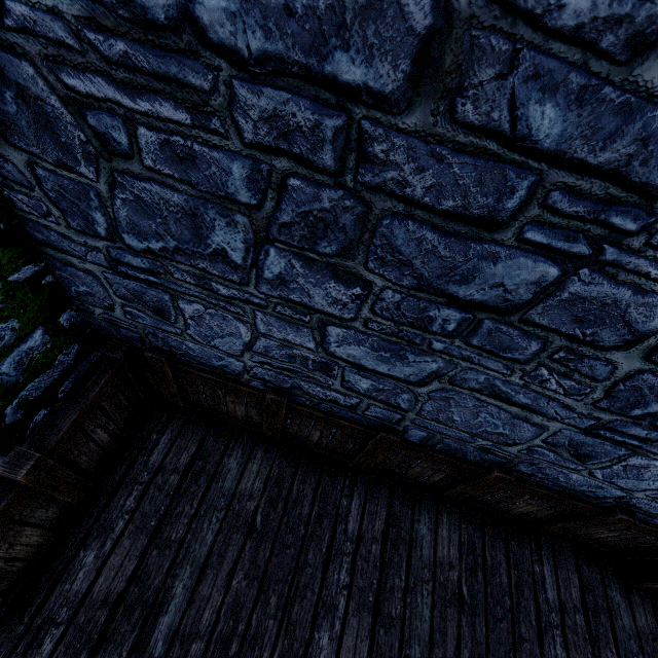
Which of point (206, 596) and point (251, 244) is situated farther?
point (206, 596)

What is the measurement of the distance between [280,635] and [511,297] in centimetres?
306

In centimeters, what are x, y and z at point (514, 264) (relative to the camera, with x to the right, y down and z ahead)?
(72, -25, 128)

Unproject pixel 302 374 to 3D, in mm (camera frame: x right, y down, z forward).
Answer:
(-187, 327, 2352)

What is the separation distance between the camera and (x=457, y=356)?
5.81ft

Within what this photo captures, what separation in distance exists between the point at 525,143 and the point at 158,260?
1.75 meters

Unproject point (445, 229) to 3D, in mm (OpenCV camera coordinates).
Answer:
(443, -377, 1249)

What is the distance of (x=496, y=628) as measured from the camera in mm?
2896

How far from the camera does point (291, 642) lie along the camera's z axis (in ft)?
8.50

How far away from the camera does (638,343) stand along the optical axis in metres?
1.41

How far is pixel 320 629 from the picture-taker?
8.75ft

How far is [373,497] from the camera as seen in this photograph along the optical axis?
3.34 m

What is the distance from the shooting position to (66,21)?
3.46 feet

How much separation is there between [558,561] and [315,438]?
2774 mm

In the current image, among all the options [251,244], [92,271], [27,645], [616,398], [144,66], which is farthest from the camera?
[27,645]

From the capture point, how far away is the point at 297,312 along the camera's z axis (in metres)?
1.84

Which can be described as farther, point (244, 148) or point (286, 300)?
point (286, 300)

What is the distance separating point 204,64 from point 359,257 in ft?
2.79

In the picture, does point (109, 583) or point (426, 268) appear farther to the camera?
point (109, 583)

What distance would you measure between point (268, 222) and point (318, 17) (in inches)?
27.7

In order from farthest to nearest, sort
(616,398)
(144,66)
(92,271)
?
1. (92,271)
2. (616,398)
3. (144,66)

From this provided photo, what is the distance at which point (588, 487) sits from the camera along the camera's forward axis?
2.51 meters

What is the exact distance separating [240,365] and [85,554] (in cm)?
203
